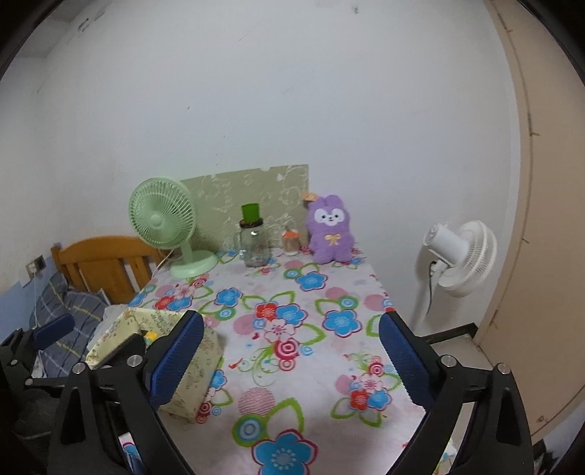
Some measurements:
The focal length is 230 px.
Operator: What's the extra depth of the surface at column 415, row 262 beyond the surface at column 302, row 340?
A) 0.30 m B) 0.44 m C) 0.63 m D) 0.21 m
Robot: B
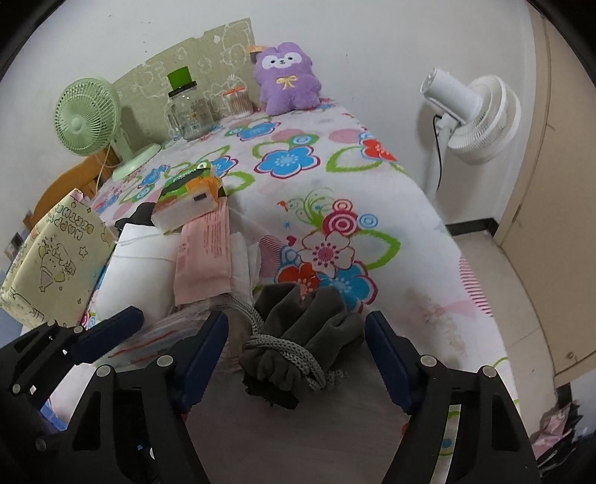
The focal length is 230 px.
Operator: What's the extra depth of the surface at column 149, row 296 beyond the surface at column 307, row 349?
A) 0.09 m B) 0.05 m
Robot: B
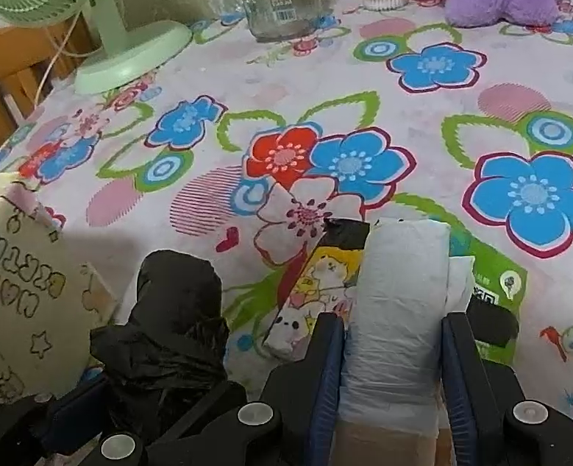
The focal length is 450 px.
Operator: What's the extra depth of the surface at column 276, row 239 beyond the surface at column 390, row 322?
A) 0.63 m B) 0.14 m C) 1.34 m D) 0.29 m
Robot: B
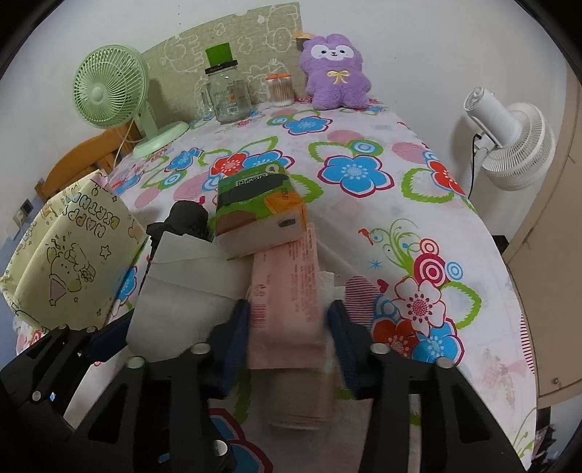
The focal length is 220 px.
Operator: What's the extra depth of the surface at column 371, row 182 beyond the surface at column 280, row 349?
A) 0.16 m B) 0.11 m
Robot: B
